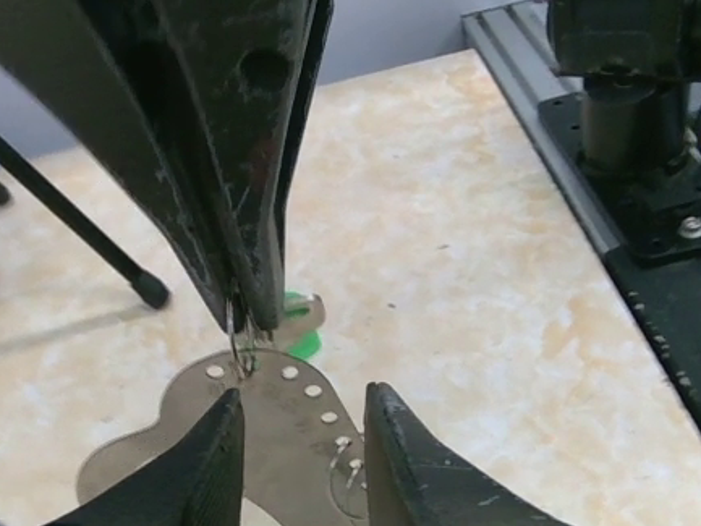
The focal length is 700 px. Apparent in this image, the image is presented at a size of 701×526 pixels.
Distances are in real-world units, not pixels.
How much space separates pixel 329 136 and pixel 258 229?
491 millimetres

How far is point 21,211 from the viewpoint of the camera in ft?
2.044

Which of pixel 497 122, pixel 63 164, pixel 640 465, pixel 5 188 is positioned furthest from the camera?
pixel 63 164

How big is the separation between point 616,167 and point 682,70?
0.078 meters

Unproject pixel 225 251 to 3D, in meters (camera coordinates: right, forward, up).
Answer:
(-0.025, 0.137, 0.002)

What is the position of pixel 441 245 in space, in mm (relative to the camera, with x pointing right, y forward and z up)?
(59, 468, 11)

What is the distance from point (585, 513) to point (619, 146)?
238mm

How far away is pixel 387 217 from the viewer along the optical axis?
50.2 centimetres

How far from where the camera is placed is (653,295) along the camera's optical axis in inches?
15.51

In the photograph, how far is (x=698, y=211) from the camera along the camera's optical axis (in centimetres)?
41.6

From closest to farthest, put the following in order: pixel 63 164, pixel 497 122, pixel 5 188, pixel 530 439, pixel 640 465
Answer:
pixel 640 465 → pixel 530 439 → pixel 497 122 → pixel 5 188 → pixel 63 164

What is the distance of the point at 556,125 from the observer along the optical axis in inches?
20.95

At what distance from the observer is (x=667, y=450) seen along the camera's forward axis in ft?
1.055

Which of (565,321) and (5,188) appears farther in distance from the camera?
(5,188)

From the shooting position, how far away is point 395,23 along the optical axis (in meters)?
0.727

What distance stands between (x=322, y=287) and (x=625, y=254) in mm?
184

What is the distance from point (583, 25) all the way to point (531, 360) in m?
0.184

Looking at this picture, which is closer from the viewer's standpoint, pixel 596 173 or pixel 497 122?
pixel 596 173

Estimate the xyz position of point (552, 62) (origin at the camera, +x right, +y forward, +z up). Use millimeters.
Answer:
(173, 625, 172)

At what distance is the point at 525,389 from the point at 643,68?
185mm

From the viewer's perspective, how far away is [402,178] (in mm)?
537

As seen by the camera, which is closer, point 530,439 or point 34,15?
point 34,15

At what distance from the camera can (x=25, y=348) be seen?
46.8 centimetres
